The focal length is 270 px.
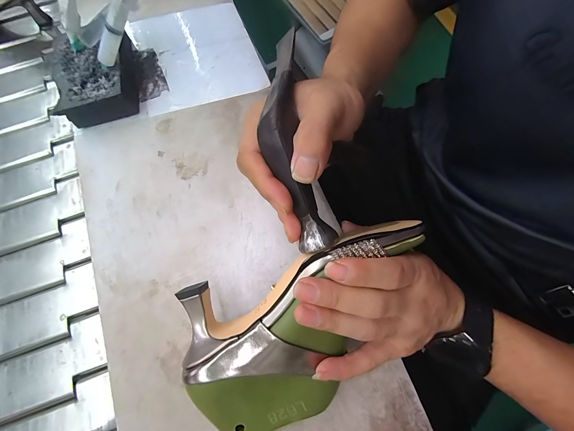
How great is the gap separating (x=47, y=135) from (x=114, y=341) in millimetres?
340

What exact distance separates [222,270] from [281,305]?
9.5 cm

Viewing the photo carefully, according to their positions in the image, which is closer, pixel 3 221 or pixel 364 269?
pixel 364 269

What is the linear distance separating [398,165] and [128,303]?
0.417 meters

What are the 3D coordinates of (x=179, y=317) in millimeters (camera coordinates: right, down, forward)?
(-102, 96, 253)

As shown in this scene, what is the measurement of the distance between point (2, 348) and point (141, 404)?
0.688 feet

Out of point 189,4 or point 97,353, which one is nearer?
point 97,353

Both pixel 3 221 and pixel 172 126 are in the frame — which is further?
pixel 3 221

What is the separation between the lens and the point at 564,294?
303mm

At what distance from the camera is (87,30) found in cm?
31.7

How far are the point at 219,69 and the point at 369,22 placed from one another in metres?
0.192

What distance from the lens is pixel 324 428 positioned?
8.72 inches

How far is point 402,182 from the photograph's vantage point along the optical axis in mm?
432

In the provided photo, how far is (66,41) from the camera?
0.331 metres

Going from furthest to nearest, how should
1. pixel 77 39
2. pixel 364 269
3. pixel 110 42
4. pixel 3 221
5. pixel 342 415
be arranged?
pixel 3 221, pixel 77 39, pixel 110 42, pixel 342 415, pixel 364 269

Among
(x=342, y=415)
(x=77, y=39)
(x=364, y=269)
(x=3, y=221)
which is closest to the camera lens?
(x=364, y=269)

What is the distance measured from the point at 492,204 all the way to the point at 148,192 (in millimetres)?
370

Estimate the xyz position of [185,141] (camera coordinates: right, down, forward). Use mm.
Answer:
(-120, -87, 315)

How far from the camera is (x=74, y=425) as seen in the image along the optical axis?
0.901ft

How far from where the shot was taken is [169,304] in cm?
25.7

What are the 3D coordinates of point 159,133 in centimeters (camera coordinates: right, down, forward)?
(-15.3, -9.9, 32.1)

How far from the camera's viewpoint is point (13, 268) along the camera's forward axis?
333mm

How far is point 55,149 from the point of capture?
38.6 cm
